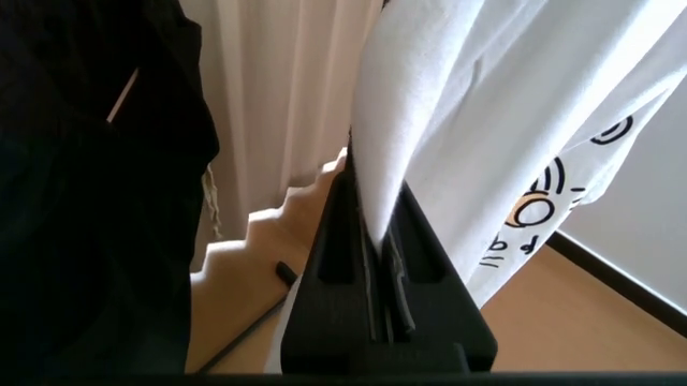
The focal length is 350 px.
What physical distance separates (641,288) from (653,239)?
23.0 centimetres

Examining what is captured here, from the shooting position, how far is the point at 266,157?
1.14 meters

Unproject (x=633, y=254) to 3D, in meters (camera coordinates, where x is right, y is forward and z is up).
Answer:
(1.049, 1.211, -0.224)

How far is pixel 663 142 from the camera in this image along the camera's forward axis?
3.238 ft

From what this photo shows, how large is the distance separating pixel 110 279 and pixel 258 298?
1010 millimetres

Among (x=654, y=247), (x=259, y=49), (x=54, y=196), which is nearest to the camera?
(x=54, y=196)

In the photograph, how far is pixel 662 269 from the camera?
1.17 metres

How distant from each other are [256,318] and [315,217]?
47.0cm

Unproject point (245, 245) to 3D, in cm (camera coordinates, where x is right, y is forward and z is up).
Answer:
(-36.1, 130.4, -20.0)

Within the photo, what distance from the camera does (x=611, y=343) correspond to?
1189 millimetres

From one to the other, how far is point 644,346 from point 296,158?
1400 millimetres

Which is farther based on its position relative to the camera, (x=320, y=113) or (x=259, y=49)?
(x=320, y=113)

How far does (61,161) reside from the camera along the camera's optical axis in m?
0.20

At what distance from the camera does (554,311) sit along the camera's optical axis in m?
1.25

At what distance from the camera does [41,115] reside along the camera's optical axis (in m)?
0.19

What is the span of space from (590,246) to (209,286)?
4.667 feet

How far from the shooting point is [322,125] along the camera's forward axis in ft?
3.94

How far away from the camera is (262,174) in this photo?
3.896 feet

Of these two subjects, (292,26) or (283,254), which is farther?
(283,254)

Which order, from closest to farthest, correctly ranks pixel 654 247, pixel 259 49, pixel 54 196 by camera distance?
pixel 54 196
pixel 259 49
pixel 654 247

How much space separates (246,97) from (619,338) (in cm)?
149.8

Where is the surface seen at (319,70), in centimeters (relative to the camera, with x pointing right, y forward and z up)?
(-6.3, 101.6, 36.1)

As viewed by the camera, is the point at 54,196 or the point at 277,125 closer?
the point at 54,196
